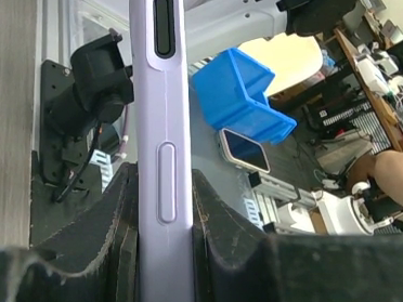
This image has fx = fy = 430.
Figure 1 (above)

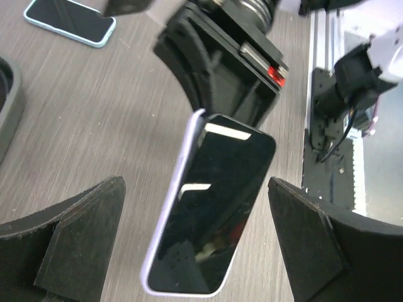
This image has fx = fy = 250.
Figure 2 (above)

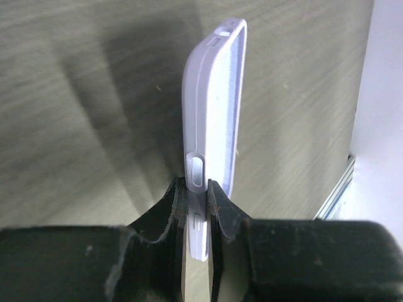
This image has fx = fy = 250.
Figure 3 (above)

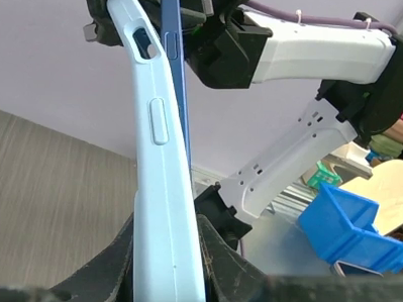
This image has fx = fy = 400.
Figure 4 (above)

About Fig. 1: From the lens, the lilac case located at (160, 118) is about 99 millimetres away.
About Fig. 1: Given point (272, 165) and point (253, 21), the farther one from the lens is point (272, 165).
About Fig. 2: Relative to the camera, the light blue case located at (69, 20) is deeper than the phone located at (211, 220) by 274 millimetres.
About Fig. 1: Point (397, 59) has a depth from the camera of 3937 millimetres.
